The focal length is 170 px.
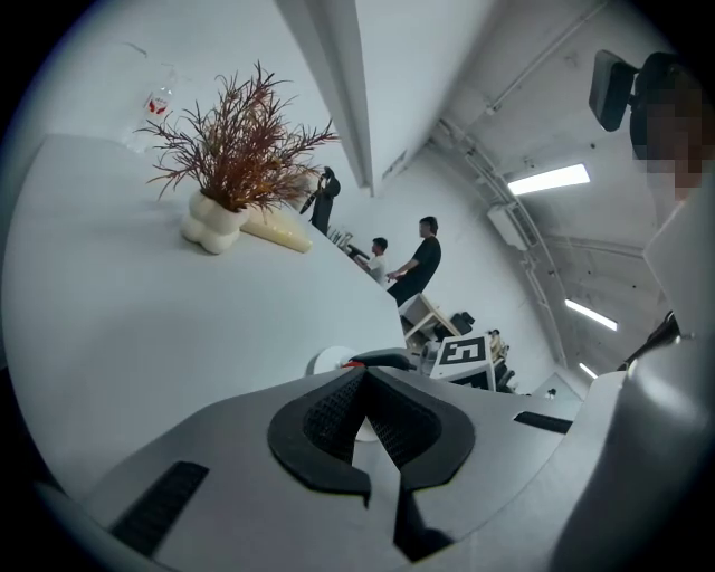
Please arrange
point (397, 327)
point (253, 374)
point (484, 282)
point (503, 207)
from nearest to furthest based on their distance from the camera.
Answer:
point (253, 374), point (397, 327), point (503, 207), point (484, 282)

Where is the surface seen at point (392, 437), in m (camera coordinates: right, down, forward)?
(0.016, 0.080, 0.070)

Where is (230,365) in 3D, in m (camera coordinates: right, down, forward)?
(-0.135, 0.083, 0.140)

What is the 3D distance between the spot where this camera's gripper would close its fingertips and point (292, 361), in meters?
0.144

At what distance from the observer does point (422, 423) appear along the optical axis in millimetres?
55

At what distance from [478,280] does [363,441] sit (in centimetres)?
405.8

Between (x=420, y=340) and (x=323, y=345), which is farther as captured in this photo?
(x=420, y=340)

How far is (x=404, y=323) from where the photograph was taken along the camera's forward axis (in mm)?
3553

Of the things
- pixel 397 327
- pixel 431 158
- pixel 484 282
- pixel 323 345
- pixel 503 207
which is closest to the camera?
pixel 323 345

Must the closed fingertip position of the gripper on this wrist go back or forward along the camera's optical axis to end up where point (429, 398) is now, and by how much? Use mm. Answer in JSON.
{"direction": "back", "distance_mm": 46}

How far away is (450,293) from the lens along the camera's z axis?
341.9 cm

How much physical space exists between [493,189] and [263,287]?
3.722 meters

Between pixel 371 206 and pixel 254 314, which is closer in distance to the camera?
pixel 254 314

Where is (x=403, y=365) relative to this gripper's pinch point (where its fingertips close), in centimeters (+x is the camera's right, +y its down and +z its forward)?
(5.5, 6.5, 12.1)

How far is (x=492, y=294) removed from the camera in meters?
3.323

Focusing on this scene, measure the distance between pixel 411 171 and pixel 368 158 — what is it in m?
1.977

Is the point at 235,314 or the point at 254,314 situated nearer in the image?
the point at 235,314

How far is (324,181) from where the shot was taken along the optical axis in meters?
1.033

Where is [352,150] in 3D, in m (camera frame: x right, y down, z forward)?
(-0.078, -1.231, 1.300)

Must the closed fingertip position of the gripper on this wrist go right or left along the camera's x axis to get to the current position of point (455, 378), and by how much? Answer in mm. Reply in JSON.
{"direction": "right", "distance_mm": 83}

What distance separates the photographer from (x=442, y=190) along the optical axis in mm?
2907

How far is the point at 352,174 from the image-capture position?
1784 millimetres

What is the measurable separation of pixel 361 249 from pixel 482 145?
9.350 feet

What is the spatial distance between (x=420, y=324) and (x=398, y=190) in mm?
2541

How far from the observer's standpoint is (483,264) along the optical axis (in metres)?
3.189

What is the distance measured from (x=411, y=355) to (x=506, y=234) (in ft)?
12.782

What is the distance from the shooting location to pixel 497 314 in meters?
3.418
